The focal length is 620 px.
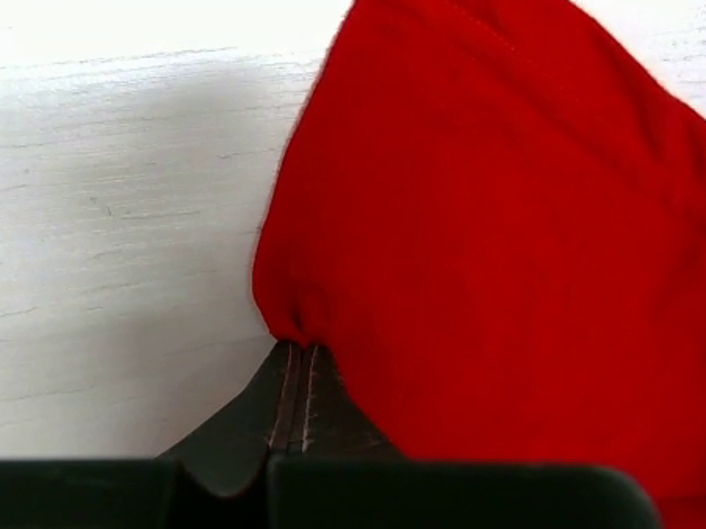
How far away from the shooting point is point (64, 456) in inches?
5.52

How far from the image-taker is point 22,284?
0.126 metres

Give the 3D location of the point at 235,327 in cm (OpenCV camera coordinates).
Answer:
(-2.7, 1.5, 14.0)

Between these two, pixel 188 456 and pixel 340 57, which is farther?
pixel 340 57

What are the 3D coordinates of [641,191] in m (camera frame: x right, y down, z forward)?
(0.070, -0.018, 0.152)

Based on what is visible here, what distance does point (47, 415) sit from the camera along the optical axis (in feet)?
0.448

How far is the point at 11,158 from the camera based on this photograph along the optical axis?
4.66 inches

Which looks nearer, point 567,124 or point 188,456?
point 188,456

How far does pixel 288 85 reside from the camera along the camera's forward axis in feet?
0.411

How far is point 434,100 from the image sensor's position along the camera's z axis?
13.3cm

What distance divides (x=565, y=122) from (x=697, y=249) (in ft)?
0.177

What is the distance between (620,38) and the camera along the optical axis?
13.8cm

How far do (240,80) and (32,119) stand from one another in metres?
0.041

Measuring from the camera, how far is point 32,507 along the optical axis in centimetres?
3.1

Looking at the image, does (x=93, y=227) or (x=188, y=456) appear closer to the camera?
(x=188, y=456)

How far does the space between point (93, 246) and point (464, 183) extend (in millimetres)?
82

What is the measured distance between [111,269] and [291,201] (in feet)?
0.135
